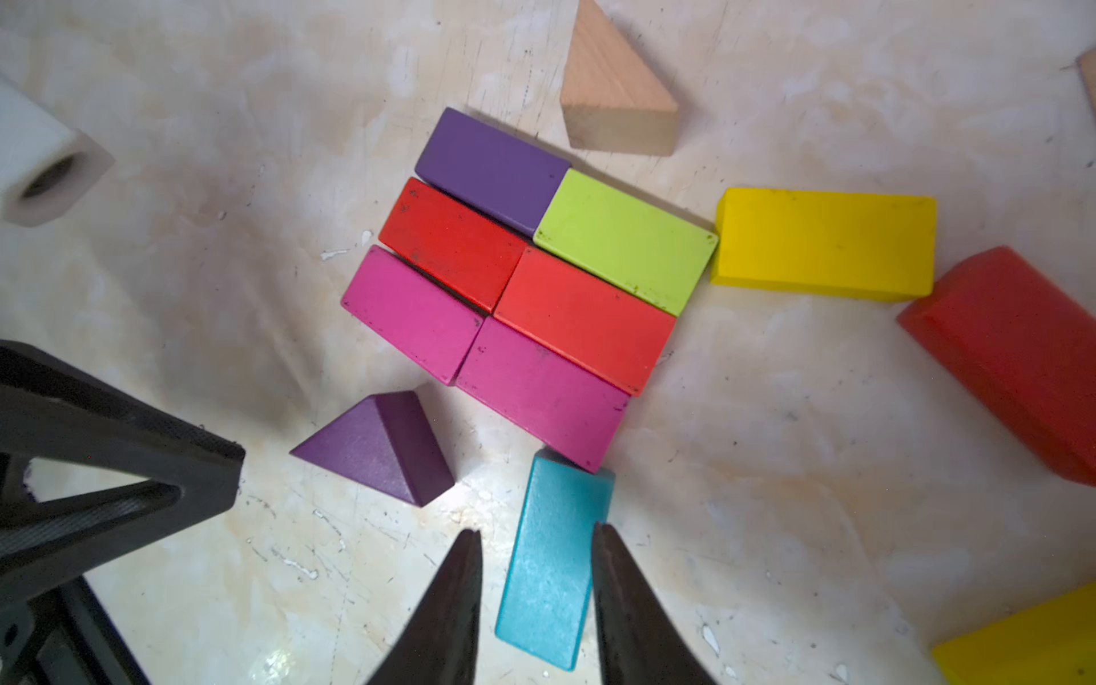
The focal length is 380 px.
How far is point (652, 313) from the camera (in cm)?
13.6
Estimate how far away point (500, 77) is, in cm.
17.6
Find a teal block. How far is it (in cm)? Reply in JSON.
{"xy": [546, 595], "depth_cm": 13.4}
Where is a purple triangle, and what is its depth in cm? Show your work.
Location: (378, 446)
Opposite edges: (345, 412), (406, 501)
Span in the image = sqrt((406 - 345)^2 + (501 - 412)^2) = 108 px
Actual span: about 3.8 cm
Depth = focal length * actual span / span in the image = 380 * 3.8 / 108 = 13.4 cm
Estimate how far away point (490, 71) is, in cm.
17.7
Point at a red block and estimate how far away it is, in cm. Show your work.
Location: (462, 248)
Opposite edges: (432, 276), (471, 209)
Span in the image = sqrt((471 - 432)^2 + (276 - 209)^2) = 78 px
Actual span: about 3.0 cm
Depth = focal length * actual span / span in the image = 380 * 3.0 / 78 = 14.6 cm
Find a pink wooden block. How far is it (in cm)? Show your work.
Location: (397, 303)
Opposite edges: (391, 344), (433, 284)
Span in the image = sqrt((433 - 391)^2 + (344 - 284)^2) = 73 px
Actual span: about 2.9 cm
Depth = focal length * actual span / span in the image = 380 * 2.9 / 73 = 15.1 cm
